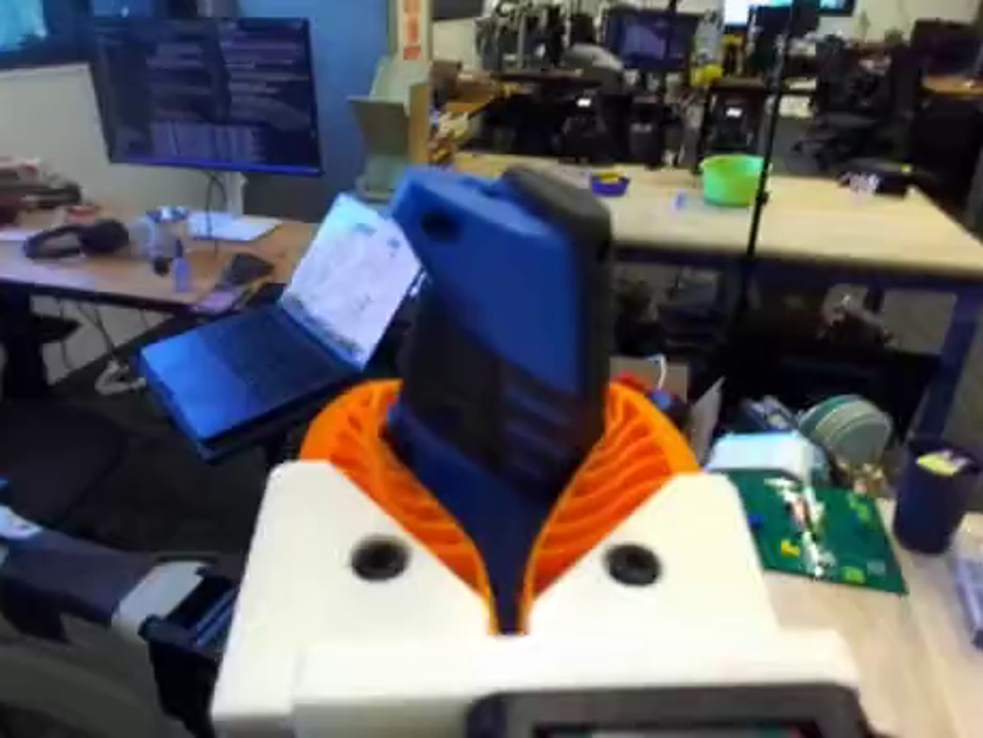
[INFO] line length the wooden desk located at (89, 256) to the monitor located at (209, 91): 0.50 meters
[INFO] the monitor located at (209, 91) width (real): 0.37 meters
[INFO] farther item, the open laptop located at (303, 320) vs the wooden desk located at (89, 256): the wooden desk
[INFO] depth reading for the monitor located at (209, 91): 1.96 meters
